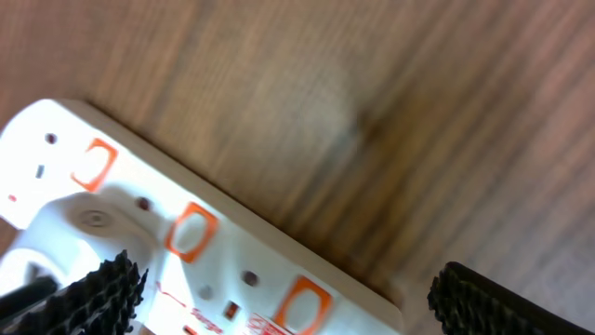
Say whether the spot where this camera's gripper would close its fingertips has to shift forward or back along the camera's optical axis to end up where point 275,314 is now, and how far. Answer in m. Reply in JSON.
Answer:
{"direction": "forward", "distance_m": 0.021}

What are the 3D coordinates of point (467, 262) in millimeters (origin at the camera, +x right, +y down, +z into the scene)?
(68, 38, 119)

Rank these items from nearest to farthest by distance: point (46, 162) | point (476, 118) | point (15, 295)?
point (15, 295)
point (476, 118)
point (46, 162)

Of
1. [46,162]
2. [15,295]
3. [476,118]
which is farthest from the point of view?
[46,162]

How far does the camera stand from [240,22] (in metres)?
0.129

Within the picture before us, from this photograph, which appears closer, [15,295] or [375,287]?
[15,295]

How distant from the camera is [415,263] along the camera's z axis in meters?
0.124

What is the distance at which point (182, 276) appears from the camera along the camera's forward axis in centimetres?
12.2

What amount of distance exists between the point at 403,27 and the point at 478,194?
0.070 m

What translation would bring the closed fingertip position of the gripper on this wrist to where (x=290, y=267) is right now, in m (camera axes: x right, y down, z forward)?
(-0.001, 0.005, 0.023)

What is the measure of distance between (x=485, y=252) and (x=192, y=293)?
0.385 ft

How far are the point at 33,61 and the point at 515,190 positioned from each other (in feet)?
0.777

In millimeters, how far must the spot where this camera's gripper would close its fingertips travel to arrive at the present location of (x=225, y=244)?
38

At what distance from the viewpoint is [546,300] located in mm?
114

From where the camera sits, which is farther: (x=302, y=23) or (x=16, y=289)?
(x=302, y=23)

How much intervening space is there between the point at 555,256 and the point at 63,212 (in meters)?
0.177

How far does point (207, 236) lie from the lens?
122 millimetres

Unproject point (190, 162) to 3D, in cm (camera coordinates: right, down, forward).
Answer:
(-5.0, -0.2, 14.5)

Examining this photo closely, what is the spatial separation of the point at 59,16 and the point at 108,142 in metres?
0.079

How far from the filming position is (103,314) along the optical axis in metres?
0.076

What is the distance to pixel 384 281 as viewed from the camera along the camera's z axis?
12.8 cm

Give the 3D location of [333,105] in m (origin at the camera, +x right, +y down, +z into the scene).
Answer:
(0.016, -0.025, 0.124)

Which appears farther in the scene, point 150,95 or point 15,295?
point 150,95

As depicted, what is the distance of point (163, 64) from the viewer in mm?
141

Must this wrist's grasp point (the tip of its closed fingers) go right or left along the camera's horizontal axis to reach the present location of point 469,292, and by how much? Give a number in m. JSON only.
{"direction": "right", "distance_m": 0.048}

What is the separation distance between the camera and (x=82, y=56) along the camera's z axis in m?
0.152
